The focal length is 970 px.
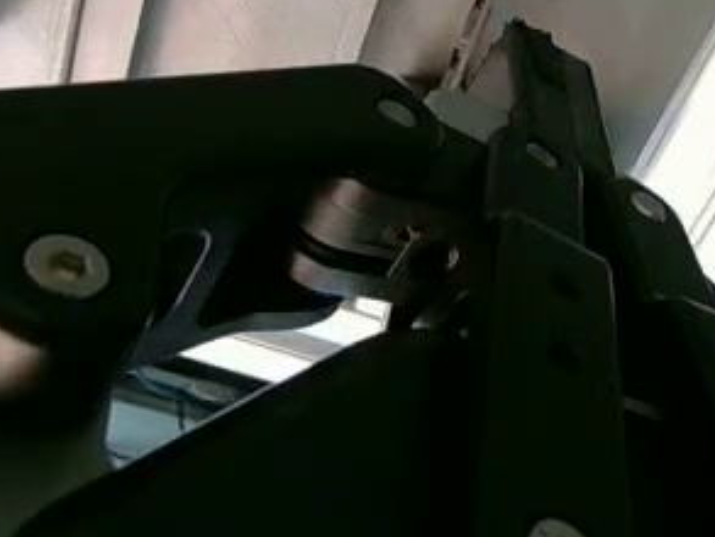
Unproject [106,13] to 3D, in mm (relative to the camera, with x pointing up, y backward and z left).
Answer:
(56, -214, 55)

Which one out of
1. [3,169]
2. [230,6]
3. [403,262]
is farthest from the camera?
[230,6]

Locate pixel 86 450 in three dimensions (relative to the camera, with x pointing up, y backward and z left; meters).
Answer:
(-0.014, -0.082, 0.021)

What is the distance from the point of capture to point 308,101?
0.366ft

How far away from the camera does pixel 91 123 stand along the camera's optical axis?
0.094 metres

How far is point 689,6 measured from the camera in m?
0.204

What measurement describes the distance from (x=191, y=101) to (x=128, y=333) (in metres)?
0.033

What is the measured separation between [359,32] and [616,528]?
153 millimetres

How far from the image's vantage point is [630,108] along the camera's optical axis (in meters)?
0.222

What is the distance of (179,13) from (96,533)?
0.174 m

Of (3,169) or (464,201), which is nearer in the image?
(3,169)

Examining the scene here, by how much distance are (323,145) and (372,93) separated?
0.58 inches

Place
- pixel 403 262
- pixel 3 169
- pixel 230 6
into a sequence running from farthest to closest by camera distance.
pixel 230 6
pixel 403 262
pixel 3 169

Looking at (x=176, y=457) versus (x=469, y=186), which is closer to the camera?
(x=176, y=457)

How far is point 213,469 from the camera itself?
0.073 meters

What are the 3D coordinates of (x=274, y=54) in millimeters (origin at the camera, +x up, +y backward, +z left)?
(49, -222, 19)

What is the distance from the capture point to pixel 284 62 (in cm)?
21.5

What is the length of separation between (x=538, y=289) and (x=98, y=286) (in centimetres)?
4.0

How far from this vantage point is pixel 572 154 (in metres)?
0.130

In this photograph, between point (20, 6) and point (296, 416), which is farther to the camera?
point (20, 6)

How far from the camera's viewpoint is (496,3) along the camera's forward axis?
0.208 m

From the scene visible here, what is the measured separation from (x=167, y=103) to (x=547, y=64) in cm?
7.3

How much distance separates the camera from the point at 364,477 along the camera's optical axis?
3.01 inches
